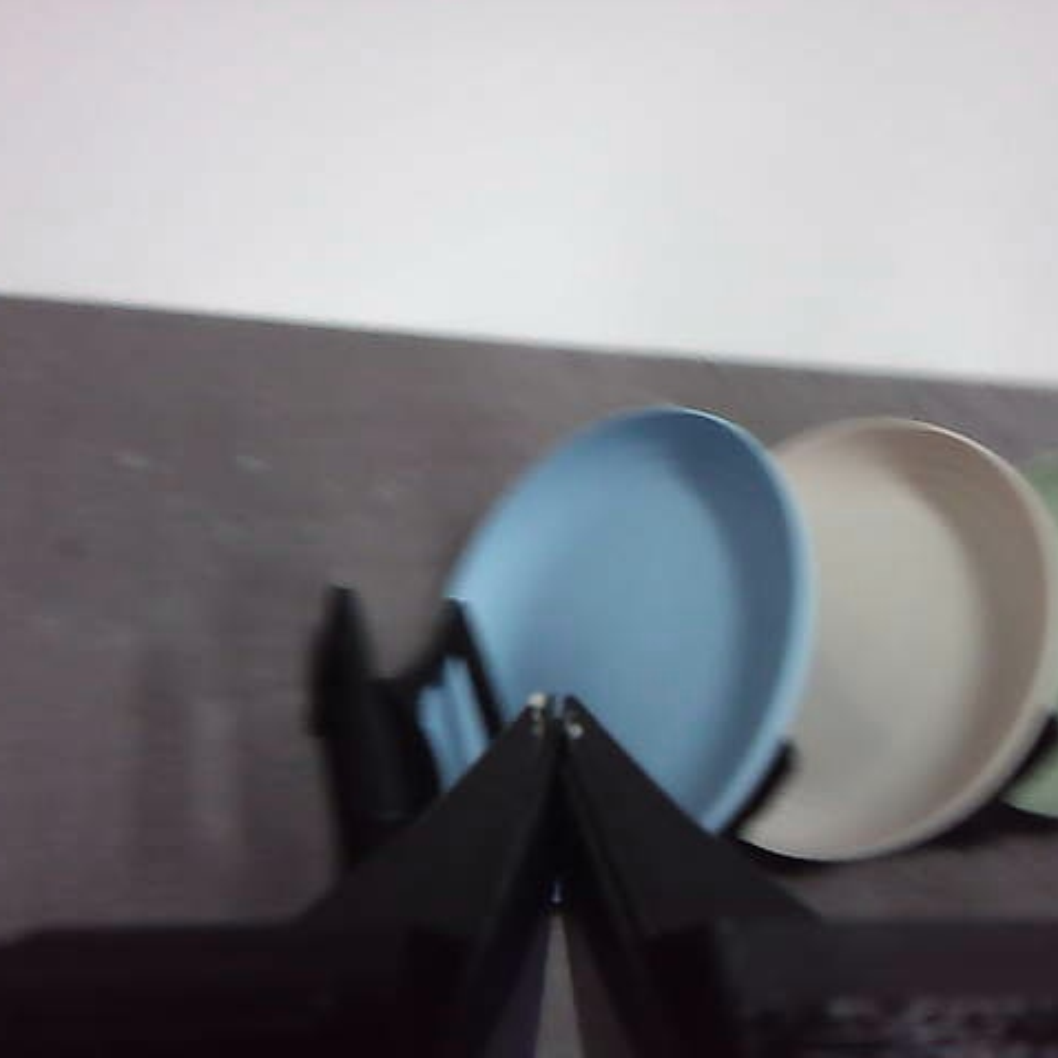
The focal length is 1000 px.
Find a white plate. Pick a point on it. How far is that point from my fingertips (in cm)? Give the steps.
Where the fingertips would meet: at (553, 730), depth: about 13.3 cm
White plate: at (944, 625), depth: about 43.4 cm
Ahead = object depth - fingertip depth = 43.4 - 13.3 = 30.1 cm
Right of the fingertips: about 16.8 cm
Down from the fingertips: about 1.5 cm
Total distance = sqrt(ahead^2 + right^2 + down^2) = sqrt(30.1^2 + 16.8^2 + 1.5^2) = 34.5 cm
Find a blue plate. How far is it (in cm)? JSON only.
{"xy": [638, 581], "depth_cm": 42.8}
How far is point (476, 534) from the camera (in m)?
0.613
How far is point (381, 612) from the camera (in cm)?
53.5
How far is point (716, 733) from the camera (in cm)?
35.7
